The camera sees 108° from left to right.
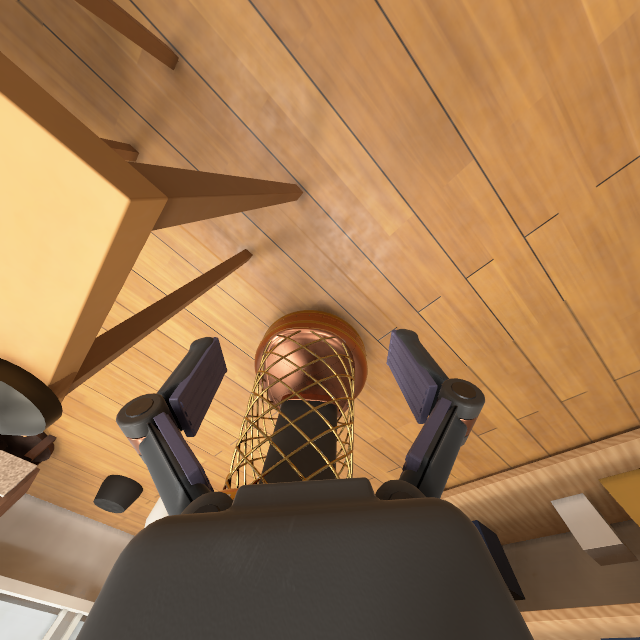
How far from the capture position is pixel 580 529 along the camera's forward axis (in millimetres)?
1479

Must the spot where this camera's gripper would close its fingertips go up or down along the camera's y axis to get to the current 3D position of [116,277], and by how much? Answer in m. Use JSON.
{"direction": "up", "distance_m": 0.055}

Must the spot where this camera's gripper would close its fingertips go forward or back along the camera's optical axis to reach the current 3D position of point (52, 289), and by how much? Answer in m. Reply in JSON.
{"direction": "forward", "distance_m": 0.055}

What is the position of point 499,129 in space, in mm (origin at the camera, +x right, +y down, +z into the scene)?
(587, -623, 751)

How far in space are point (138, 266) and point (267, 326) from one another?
67.2 centimetres

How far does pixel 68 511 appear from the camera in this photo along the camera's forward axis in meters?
2.738

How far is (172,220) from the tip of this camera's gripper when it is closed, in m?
0.212

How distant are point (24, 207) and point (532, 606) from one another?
329.5 cm

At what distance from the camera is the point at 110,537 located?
2839mm

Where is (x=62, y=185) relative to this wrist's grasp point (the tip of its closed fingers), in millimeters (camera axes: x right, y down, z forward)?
(-160, -105, 14)

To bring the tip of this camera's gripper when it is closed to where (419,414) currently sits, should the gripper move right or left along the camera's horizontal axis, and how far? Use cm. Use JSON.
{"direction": "right", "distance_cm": 5.2}

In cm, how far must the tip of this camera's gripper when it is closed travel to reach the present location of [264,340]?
95.3

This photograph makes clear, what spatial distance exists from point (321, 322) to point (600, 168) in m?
1.103

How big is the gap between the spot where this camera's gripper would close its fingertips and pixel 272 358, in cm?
95.4

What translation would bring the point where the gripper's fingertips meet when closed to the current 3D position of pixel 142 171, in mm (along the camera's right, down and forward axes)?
(-145, -145, 63)

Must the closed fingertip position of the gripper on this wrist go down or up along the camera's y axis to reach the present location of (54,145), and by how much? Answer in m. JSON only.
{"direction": "up", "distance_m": 0.123}

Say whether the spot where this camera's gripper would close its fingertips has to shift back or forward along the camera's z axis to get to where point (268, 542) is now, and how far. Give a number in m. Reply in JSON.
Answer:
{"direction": "back", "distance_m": 0.093}

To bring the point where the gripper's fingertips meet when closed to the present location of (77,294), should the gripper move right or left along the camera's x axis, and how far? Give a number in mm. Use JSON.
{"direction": "left", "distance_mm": 193}

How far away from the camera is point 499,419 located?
4.557 ft

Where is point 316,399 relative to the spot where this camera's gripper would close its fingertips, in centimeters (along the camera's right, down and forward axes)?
(-0.9, 36.8, 97.8)
